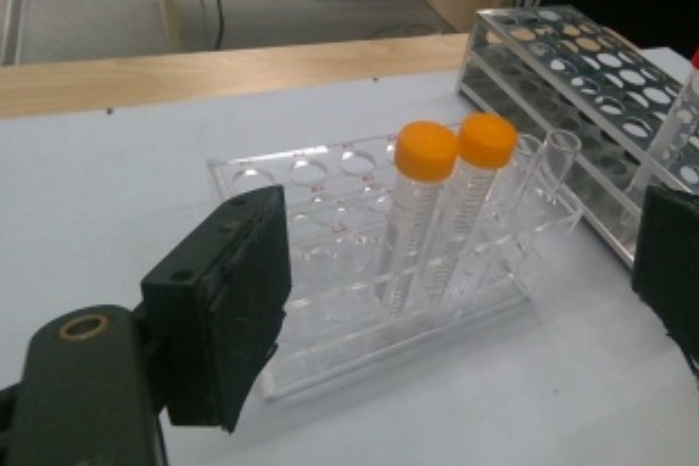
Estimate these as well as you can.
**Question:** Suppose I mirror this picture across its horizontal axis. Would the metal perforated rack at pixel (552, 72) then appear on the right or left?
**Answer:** right

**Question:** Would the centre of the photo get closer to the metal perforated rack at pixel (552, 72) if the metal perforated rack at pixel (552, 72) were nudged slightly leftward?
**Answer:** yes

